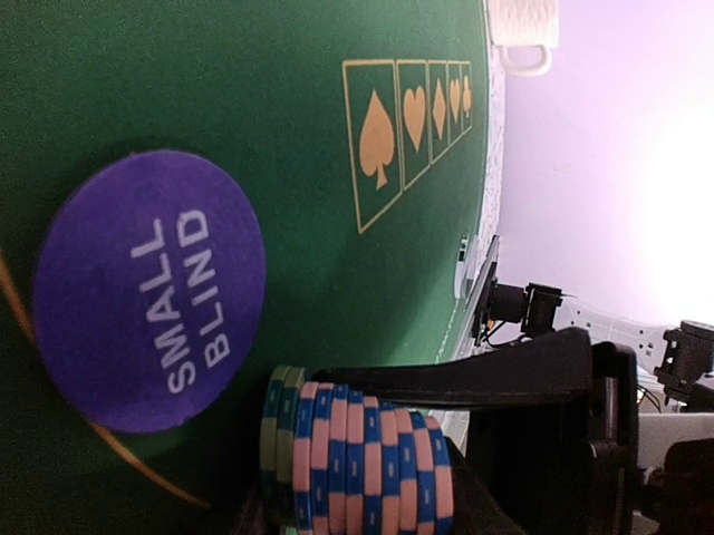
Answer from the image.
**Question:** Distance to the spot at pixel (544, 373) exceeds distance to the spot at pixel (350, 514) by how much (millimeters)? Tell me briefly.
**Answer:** Something like 31 millimeters.

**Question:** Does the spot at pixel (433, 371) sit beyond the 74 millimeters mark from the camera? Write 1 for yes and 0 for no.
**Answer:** 1

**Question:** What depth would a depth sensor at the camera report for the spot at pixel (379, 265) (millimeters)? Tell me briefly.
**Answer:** 147 millimeters, roughly.

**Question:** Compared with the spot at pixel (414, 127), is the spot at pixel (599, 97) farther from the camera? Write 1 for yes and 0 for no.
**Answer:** 1

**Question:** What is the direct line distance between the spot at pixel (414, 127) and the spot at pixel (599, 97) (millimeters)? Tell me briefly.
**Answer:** Straight line: 663 millimeters.

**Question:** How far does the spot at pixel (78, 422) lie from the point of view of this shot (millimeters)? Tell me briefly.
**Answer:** Roughly 44 millimeters from the viewpoint.

